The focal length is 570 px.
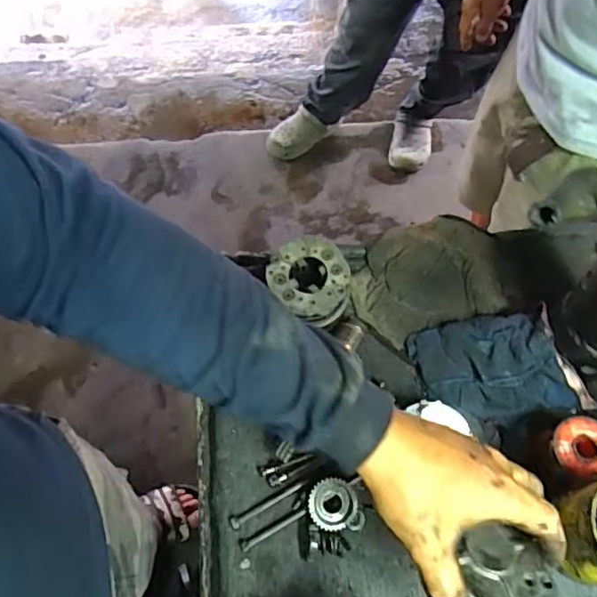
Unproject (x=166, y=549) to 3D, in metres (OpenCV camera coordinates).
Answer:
(-0.271, 0.518, 1.203)

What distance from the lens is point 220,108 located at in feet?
6.780

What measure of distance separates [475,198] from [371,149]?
0.775 meters

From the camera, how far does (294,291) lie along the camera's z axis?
1.598 feet

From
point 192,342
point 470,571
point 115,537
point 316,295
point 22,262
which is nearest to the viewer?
point 22,262

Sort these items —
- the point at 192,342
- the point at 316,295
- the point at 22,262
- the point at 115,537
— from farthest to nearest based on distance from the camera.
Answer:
the point at 115,537, the point at 316,295, the point at 192,342, the point at 22,262

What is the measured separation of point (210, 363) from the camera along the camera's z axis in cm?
35.0

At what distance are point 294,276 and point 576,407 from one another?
289 millimetres

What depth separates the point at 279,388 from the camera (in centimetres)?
35.4

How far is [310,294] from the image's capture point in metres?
0.486

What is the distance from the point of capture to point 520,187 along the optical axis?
84.1 cm

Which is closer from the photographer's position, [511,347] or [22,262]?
[22,262]

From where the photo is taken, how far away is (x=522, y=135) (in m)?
0.796

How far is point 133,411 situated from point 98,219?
1195 millimetres

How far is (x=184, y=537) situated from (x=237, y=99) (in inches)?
60.13

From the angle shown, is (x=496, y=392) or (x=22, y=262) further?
(x=496, y=392)

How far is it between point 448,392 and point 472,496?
19.5cm

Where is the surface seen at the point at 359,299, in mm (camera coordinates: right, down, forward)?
(66, 0, 601)

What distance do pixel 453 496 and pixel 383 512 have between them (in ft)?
0.152

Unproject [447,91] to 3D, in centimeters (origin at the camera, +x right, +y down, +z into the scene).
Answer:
(40.8, -56.5, 151.0)

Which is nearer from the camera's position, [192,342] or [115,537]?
[192,342]

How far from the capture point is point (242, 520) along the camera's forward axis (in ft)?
1.684

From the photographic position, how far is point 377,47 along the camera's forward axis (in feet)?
4.425
